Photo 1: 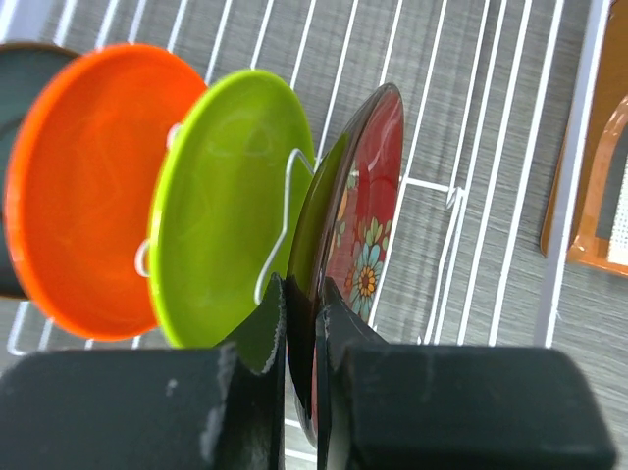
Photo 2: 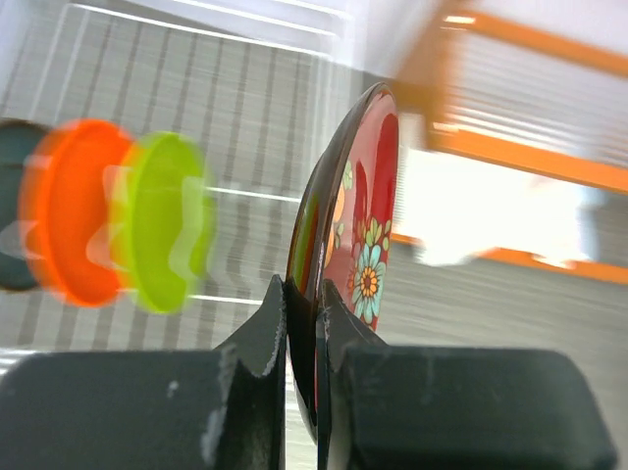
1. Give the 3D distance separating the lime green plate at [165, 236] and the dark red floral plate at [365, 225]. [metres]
About 0.184 m, straight-line.
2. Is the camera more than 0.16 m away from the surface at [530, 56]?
yes
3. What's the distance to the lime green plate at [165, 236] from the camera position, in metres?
Roughly 0.319 m.
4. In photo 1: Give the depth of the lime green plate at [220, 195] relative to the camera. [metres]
It's 0.170 m away.
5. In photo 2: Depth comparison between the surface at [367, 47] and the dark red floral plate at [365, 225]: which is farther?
My answer is the surface at [367, 47].
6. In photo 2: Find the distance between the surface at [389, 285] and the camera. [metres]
Close to 0.432 m.
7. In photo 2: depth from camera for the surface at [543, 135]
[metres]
0.469 m from the camera.
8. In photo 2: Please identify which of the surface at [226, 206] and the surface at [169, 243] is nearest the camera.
The surface at [169, 243], it seems.
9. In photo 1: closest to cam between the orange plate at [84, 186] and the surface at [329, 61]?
The orange plate at [84, 186], by the look of it.
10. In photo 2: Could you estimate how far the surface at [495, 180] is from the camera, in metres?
Its depth is about 0.450 m.
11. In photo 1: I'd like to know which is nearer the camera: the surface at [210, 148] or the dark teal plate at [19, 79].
Looks like the surface at [210, 148].
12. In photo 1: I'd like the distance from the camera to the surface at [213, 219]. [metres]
The camera is 0.168 m from the surface at [213, 219].
